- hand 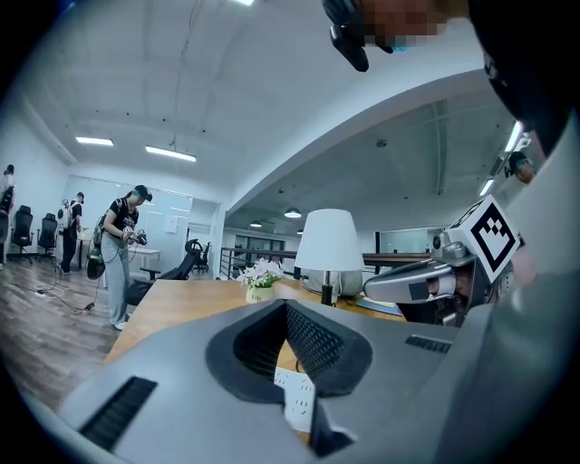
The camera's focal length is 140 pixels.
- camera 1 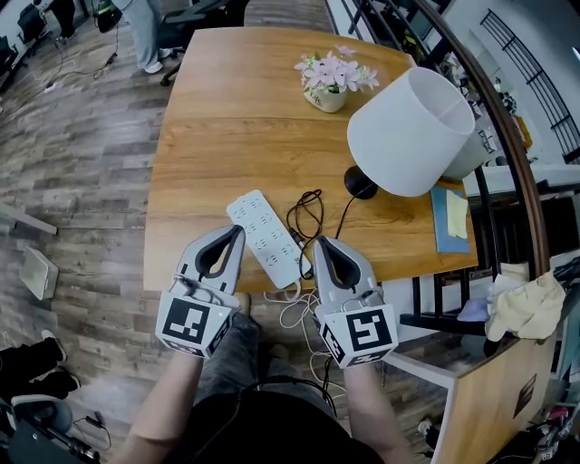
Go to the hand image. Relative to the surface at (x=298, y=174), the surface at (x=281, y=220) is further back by 242 cm.
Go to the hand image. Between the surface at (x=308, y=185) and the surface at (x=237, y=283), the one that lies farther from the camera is the surface at (x=308, y=185).
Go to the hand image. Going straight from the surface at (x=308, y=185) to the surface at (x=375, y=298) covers 413 cm.
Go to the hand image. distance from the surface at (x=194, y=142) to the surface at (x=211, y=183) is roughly 125 cm
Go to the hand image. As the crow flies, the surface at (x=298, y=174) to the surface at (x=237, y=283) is 333 cm.
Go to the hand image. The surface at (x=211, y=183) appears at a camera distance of 359 cm.
